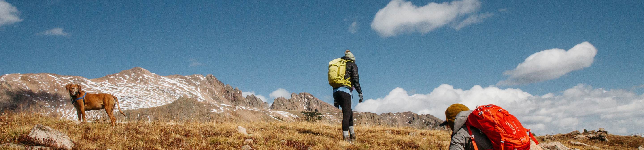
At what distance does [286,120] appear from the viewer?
14562 millimetres

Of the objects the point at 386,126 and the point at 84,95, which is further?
the point at 386,126

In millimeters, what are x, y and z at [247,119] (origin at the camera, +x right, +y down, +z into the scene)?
(-3175, 1889, 14734)

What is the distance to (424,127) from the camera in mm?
15602

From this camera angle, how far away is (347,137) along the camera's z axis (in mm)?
9055

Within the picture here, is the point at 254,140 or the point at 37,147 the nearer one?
the point at 37,147

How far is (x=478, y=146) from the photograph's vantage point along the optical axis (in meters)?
4.80

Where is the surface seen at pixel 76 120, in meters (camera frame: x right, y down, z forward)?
(-8.10, 1.48, 11.33)

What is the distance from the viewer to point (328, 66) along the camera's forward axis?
9.07 metres

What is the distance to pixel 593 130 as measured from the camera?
2005 cm

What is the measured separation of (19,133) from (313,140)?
21.7 feet

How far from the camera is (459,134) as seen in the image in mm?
4766

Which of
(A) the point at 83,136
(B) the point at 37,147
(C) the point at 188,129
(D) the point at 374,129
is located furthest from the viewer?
(D) the point at 374,129

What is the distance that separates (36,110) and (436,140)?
13.8 metres

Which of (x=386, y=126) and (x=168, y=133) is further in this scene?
(x=386, y=126)

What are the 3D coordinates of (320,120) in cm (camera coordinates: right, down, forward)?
(-5, 200, 1532)

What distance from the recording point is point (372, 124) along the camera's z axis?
15023mm

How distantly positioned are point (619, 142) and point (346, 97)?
16.5m

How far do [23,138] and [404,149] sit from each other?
863 centimetres

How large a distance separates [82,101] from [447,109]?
11197 mm

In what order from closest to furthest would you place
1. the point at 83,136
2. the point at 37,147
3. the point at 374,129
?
the point at 37,147 → the point at 83,136 → the point at 374,129

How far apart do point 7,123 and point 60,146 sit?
11.2 ft

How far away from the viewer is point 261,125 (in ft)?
39.3
